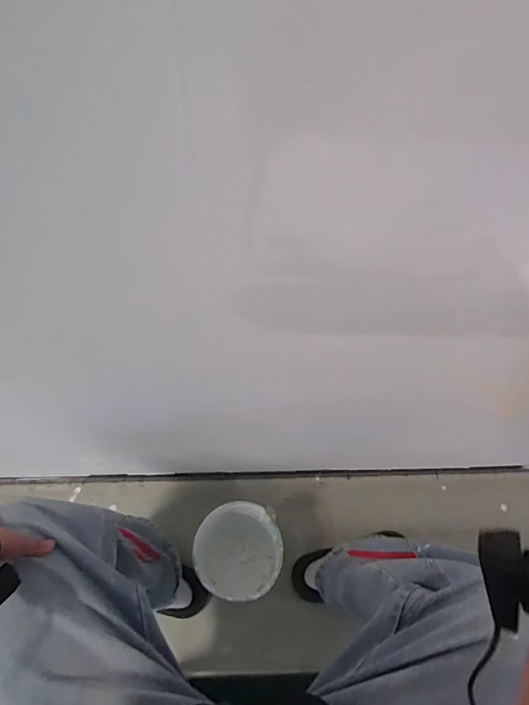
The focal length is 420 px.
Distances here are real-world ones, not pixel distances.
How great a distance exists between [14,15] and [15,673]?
654 millimetres

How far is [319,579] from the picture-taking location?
807 mm

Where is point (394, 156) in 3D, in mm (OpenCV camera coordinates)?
(82, -124, 265)

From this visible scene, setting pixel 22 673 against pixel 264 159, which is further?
pixel 22 673

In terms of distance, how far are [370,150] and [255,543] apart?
2.749 feet

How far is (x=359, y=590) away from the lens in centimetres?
68.8

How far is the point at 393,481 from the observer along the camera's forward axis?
1.009m

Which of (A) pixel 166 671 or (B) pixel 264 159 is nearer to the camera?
(B) pixel 264 159

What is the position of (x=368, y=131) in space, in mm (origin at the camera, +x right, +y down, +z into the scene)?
(63, -134, 255)

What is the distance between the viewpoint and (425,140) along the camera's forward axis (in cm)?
25.9

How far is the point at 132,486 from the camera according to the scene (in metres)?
0.966

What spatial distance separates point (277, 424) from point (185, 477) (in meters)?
0.254

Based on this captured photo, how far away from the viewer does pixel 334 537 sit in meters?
0.958

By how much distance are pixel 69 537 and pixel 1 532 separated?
8.0 cm

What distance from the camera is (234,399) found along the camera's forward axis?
856 millimetres

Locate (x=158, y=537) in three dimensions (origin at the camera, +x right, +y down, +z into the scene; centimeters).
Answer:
(-21.0, 36.6, 82.5)

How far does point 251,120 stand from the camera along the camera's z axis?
23.3cm

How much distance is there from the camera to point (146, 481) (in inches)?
38.25

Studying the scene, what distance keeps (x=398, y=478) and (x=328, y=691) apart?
578 millimetres

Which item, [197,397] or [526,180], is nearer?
[526,180]

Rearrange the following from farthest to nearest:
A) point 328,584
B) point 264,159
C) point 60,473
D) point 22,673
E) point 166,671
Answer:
point 60,473 → point 328,584 → point 166,671 → point 22,673 → point 264,159

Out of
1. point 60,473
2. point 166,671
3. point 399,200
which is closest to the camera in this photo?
point 399,200

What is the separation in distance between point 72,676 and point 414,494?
79.1 centimetres
